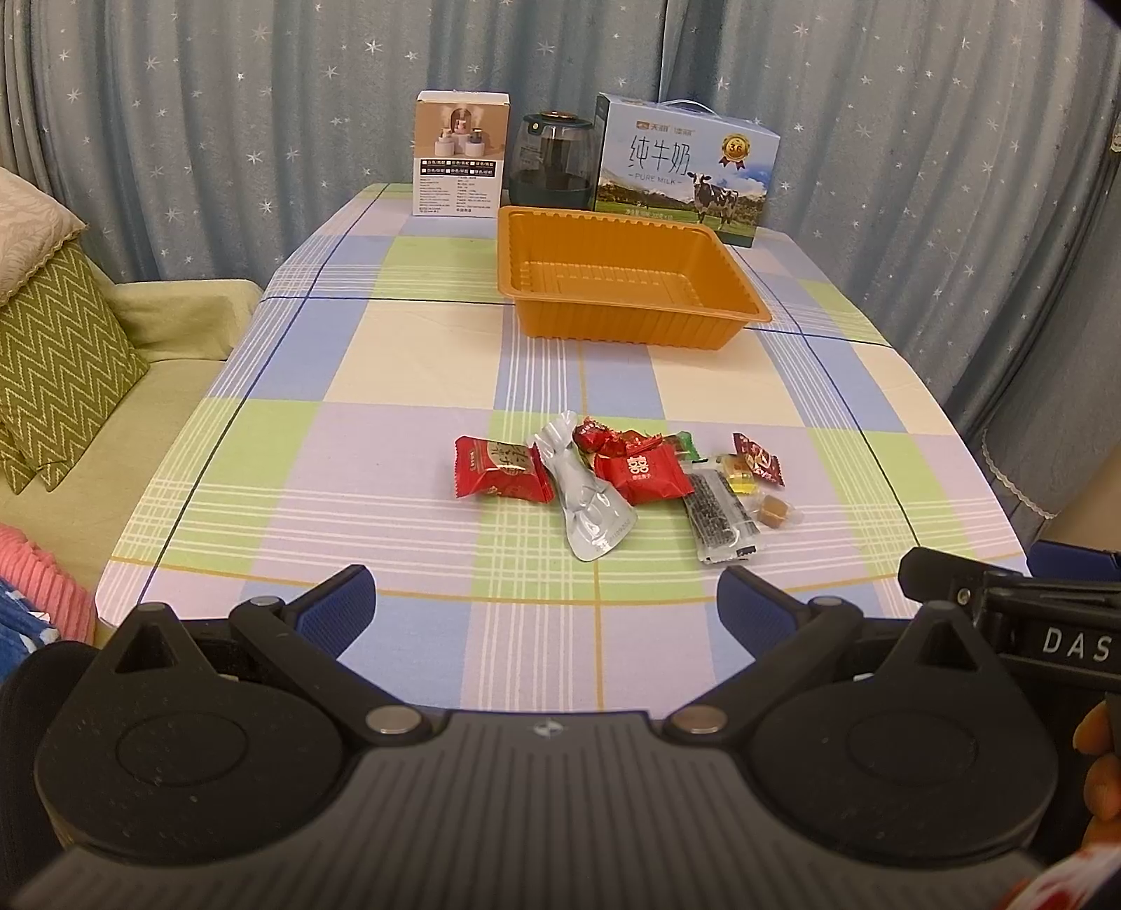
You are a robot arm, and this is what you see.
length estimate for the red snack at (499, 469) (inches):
2.5
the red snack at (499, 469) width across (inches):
1.4
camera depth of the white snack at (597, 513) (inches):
13.3
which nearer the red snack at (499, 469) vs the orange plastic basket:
red snack
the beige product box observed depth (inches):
25.1
